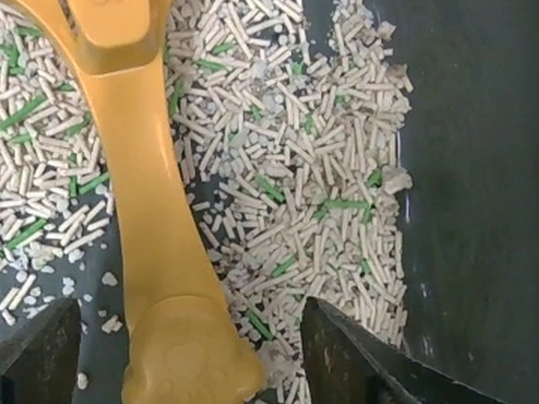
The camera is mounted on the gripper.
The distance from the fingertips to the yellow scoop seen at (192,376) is 1.8 centimeters.
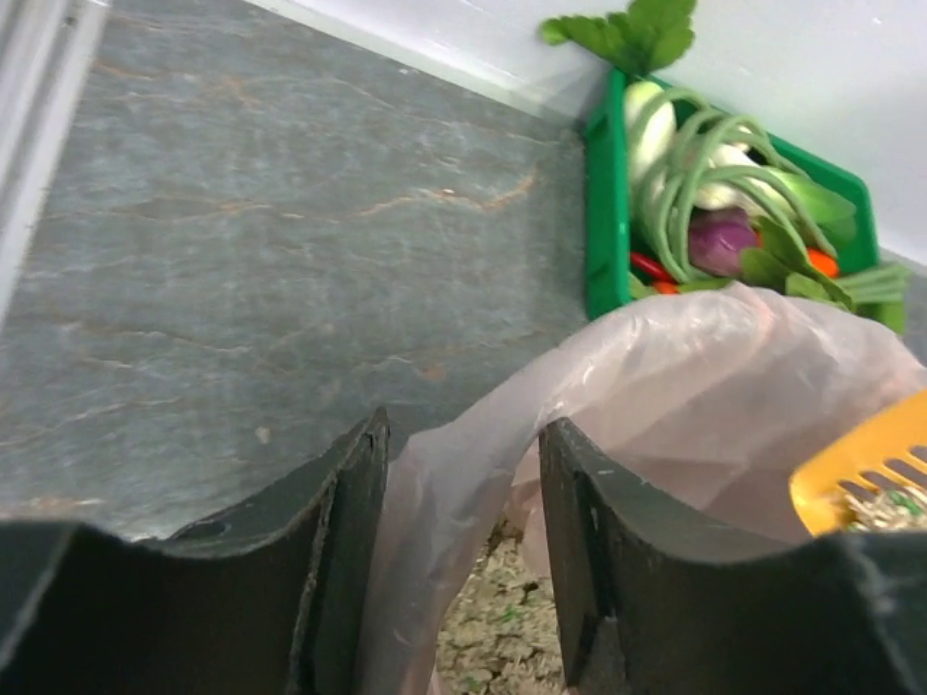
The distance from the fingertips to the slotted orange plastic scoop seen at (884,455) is 13.4 centimeters.
